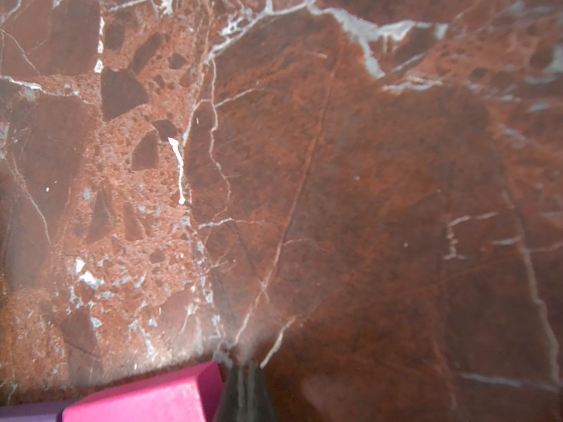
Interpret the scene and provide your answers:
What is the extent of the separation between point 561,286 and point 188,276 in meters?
0.108

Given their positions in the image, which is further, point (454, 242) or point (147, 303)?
point (147, 303)

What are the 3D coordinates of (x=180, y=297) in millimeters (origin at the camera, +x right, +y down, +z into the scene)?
(-39, 31, 108)

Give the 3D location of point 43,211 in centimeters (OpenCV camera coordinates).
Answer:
(-11.8, 0.1, 13.0)

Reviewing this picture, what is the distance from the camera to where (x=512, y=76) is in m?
0.091

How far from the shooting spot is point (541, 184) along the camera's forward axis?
8.7 centimetres

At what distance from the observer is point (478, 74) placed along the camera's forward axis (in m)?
0.093

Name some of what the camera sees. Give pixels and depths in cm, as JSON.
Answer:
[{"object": "magenta bar", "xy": [139, 417], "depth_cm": 9.0}]

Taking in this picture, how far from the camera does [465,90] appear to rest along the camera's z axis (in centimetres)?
9.3

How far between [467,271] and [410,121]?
0.143ft

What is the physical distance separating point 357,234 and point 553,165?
0.168 ft

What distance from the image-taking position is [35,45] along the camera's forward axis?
0.145 m

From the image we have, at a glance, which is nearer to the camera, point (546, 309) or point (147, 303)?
point (546, 309)

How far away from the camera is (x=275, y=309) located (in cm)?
9.9

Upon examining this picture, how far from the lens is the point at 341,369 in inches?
3.64

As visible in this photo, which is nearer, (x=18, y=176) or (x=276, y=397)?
(x=276, y=397)

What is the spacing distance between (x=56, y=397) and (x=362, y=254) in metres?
0.141

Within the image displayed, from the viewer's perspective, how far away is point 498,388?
8.4 centimetres
